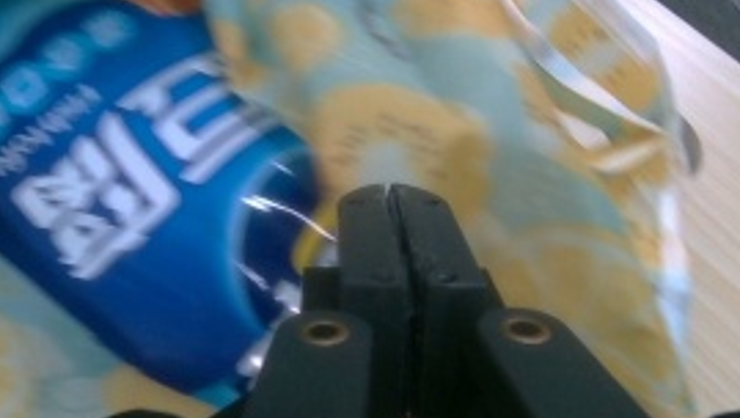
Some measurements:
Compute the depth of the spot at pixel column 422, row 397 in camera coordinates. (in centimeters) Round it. Approximately 8 cm.
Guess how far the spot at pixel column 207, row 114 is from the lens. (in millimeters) Approximately 183 mm.
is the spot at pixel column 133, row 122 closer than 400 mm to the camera Yes.
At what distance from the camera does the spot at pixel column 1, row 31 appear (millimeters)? Approximately 183 mm.
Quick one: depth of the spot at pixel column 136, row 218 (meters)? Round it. Approximately 0.17 m.
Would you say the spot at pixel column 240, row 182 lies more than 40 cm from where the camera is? No.
